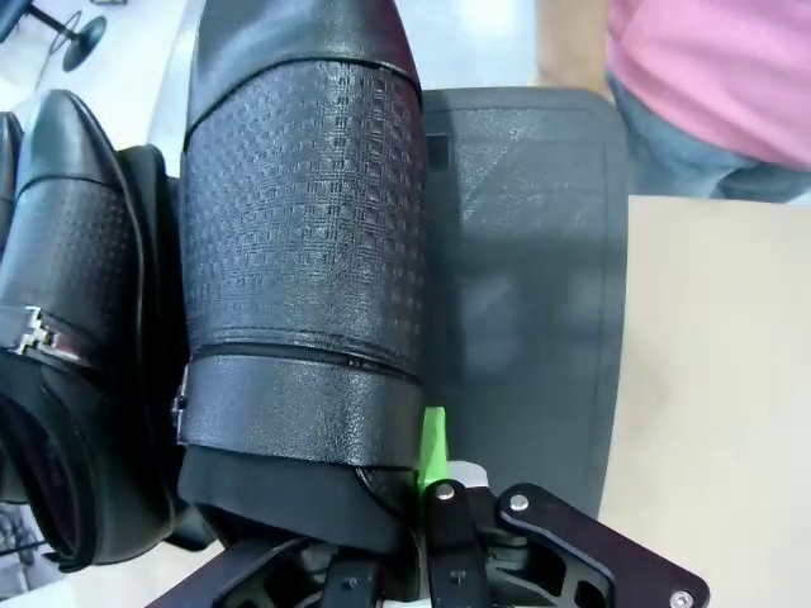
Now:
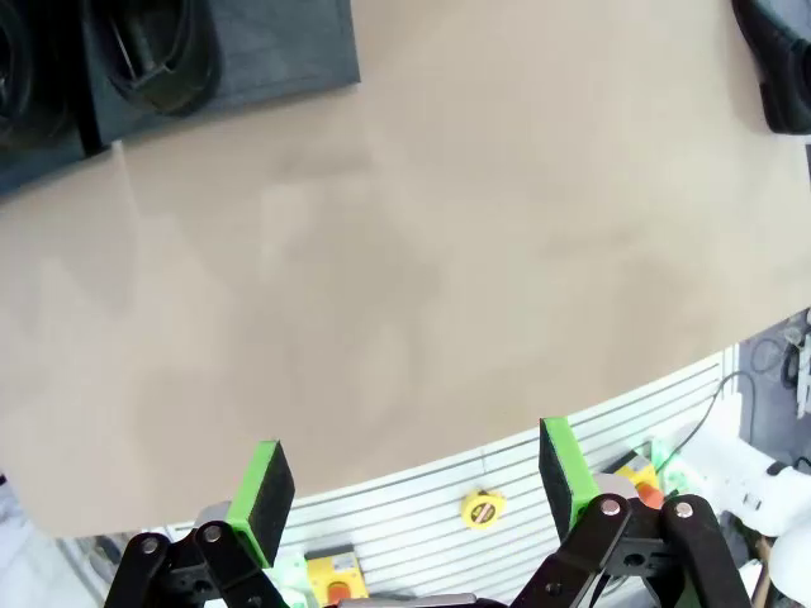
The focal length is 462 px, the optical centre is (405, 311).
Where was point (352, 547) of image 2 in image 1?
out of view
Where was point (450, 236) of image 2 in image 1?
out of view
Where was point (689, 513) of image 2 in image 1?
on the gripper
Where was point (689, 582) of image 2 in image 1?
on the gripper
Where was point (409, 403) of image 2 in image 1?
out of view
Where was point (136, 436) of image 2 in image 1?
out of view
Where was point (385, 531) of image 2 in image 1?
out of view
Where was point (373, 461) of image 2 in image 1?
out of view
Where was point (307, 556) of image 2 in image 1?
out of view
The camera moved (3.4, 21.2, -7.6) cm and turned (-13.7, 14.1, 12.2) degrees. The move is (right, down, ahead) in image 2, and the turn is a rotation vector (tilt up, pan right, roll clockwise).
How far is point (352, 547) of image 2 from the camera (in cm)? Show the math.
Same point in image 1: out of view, so can't triangulate
Estimated depth ≈ 61.5 cm
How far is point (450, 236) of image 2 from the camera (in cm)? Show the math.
Same point in image 1: out of view, so can't triangulate
Estimated depth ≈ 40.2 cm
